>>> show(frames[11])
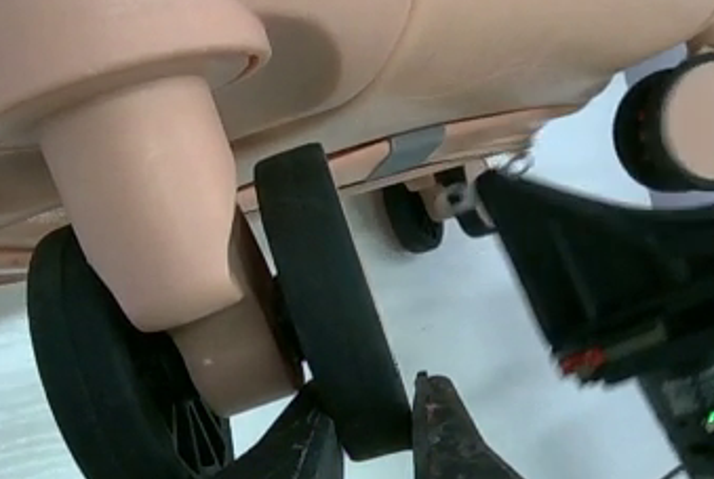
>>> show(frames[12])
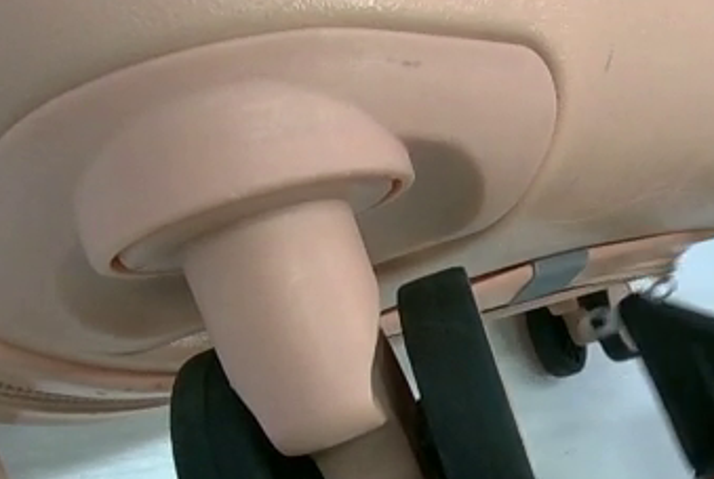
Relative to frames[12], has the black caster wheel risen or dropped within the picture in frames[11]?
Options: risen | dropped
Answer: risen
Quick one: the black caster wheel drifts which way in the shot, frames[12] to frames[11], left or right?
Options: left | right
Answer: left
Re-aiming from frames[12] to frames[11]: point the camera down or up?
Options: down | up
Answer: down
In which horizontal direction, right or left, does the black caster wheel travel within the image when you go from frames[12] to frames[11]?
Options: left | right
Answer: left
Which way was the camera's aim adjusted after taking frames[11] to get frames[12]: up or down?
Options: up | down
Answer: up
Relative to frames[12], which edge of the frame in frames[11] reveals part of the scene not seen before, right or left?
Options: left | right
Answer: right
